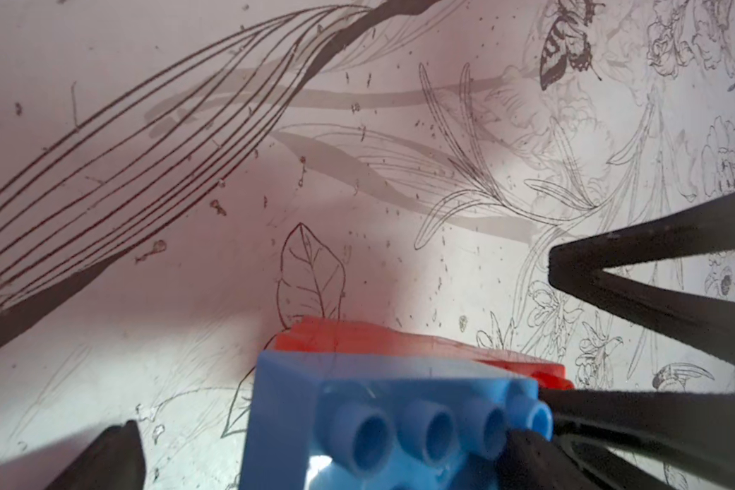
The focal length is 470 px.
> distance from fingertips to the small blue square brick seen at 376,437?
It measures 2.4 cm.
